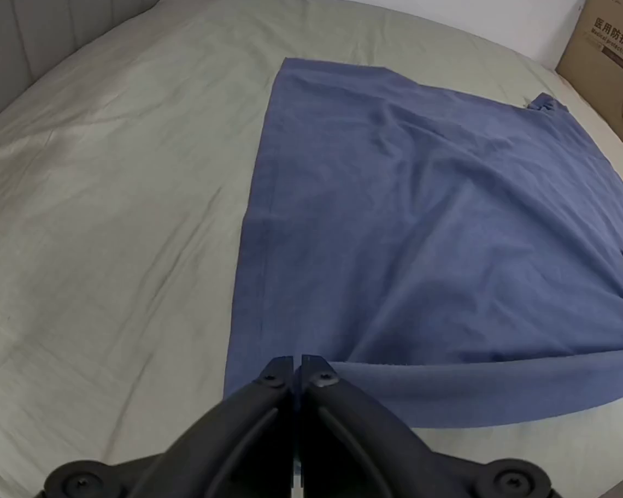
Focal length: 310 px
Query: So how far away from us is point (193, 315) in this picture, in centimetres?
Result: Looks like 18.2 centimetres.
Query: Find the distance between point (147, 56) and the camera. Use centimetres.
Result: Looks like 38.7 centimetres.
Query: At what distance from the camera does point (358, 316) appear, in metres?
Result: About 0.195 metres from the camera.
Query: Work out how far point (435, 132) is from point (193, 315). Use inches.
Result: Estimated: 12.5 inches.
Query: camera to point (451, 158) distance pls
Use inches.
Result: About 11.9 inches.
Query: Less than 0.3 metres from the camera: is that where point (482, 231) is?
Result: Yes
